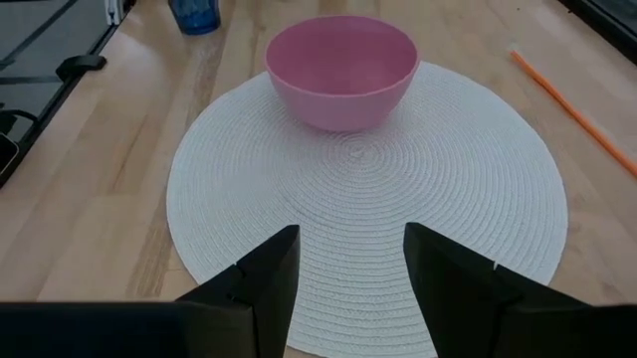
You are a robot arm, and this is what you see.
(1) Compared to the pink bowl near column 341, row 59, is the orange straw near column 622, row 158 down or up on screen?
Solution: down
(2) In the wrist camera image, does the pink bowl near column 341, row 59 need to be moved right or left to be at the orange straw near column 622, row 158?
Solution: right
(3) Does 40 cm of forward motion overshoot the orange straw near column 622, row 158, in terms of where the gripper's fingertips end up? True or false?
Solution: true
